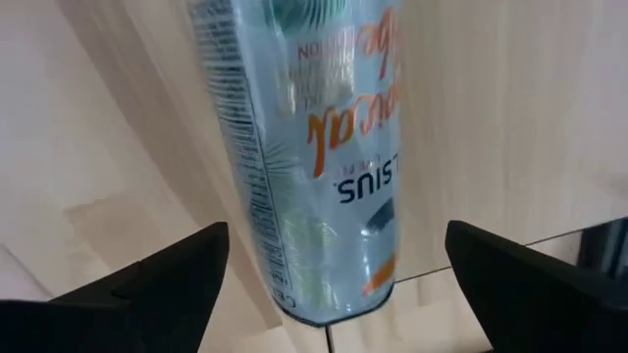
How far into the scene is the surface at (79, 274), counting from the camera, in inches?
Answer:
8.3 inches
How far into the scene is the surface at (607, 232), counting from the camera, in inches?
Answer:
9.0 inches
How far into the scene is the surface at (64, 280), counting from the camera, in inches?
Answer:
8.4 inches
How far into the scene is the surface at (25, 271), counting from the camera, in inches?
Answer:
8.1 inches
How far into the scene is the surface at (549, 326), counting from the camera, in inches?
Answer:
2.7 inches
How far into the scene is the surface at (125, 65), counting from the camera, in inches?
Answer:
6.2 inches
